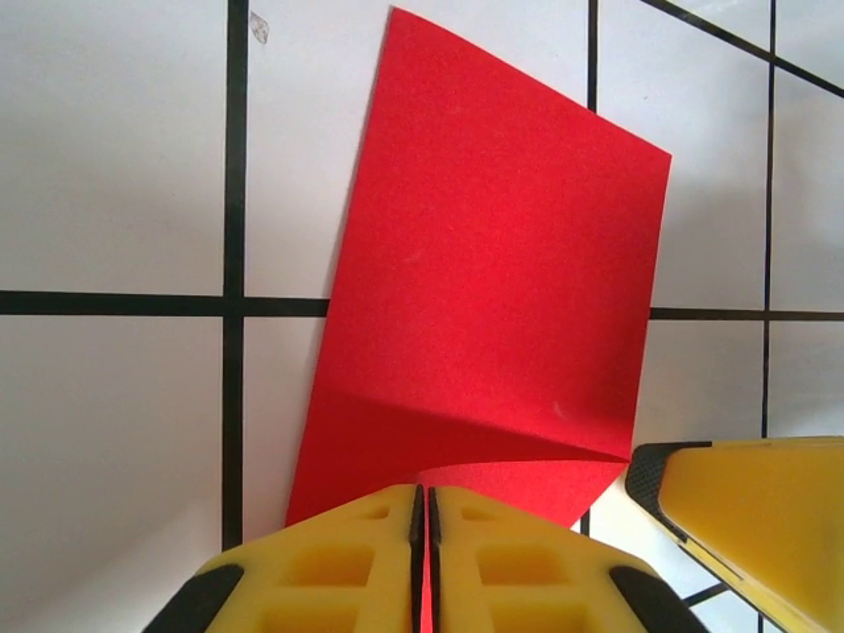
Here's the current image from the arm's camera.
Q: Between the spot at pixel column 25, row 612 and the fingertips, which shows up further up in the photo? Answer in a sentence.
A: The fingertips are further up in the photo.
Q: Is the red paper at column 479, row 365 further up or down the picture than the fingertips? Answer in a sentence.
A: In the picture, the red paper at column 479, row 365 appears further up.
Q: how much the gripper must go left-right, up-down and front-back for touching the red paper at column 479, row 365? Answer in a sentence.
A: The move that takes the tool tip to the red paper, in its own frame, is 1.3 centimeters right, 0.4 centimeters up and 4.4 centimeters forward.
